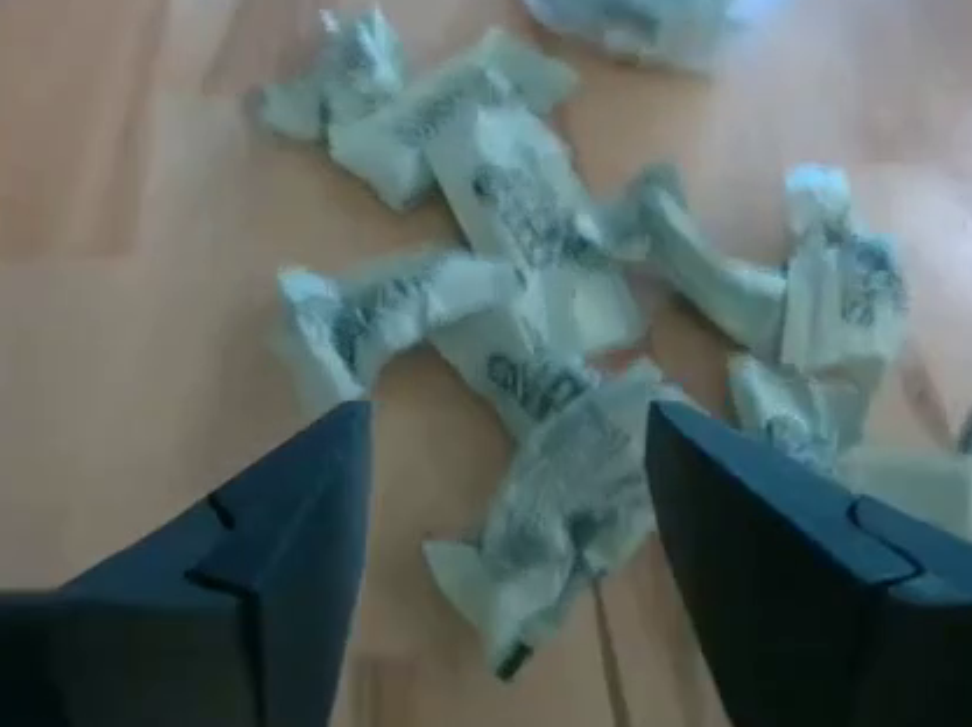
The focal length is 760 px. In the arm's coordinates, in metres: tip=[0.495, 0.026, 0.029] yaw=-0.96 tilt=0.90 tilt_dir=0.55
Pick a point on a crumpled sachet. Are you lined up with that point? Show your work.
Crumpled sachet: pixel (546, 509)
Spot straight below the gripper: (499, 499)
Error right in the picture ≈ 0.007 m
Error up in the picture ≈ -0.002 m
Picture right, in the arm's axes = (cos(yaw), sin(yaw)) = (cos(-0.96), sin(-0.96)) = (0.574, -0.819)
Picture up, in the arm's axes = (-sin(yaw), cos(yaw)) = (0.819, 0.574)
Move = error right · picture right + error up · picture up = 0.007 · (0.574, -0.819) + (-0.002) · (0.819, 0.574) = (0.002, -0.007) m
Goal = tip + move = (0.495, 0.026) + (0.002, -0.007) = (0.497, 0.019) m
Distance to move = √(0.002² + (-0.007)²) = 0.007 m
Lined up (within 0.02 m)? 0.007 < 0.02, so yes
